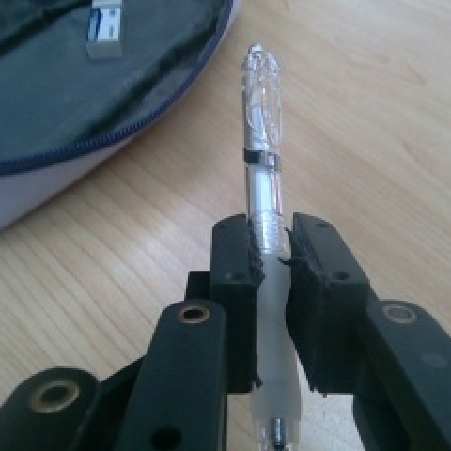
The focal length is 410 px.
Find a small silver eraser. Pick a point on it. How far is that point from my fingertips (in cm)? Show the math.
Where the fingertips would meet: pixel (266, 248), depth ≈ 11.2 cm
Small silver eraser: pixel (104, 46), depth ≈ 21.8 cm
Forward = object depth - fingertip depth = 21.8 - 11.2 = 10.6 cm
Right of the fingertips ≈ -7.8 cm
Down from the fingertips ≈ -10.2 cm
Distance = sqrt(forward^2 + right^2 + down^2) = sqrt(10.6^2 + (-7.8)^2 + (-10.2)^2) = 16.7 cm
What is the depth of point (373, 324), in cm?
6.8
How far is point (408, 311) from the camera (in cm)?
7.2
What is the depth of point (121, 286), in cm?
16.3
